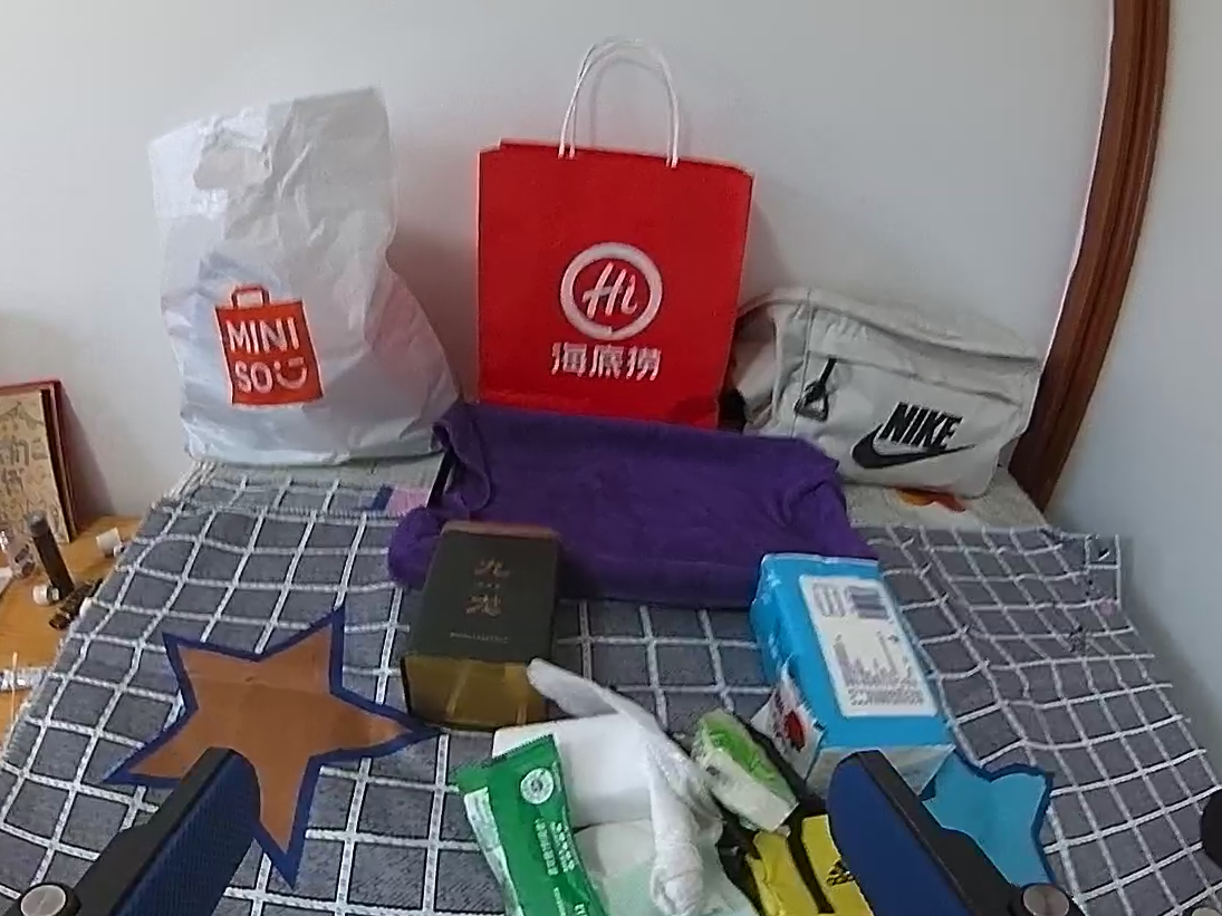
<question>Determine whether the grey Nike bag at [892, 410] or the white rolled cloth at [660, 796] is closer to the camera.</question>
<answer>The white rolled cloth</answer>
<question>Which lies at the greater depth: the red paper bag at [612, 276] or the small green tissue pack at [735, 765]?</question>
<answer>The red paper bag</answer>
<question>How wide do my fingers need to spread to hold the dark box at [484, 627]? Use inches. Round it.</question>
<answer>3 inches</answer>
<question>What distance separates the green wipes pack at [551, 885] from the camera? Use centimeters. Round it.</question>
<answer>28 centimeters</answer>
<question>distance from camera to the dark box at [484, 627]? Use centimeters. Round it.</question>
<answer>37 centimeters</answer>
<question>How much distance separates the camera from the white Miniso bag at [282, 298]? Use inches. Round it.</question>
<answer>18 inches</answer>
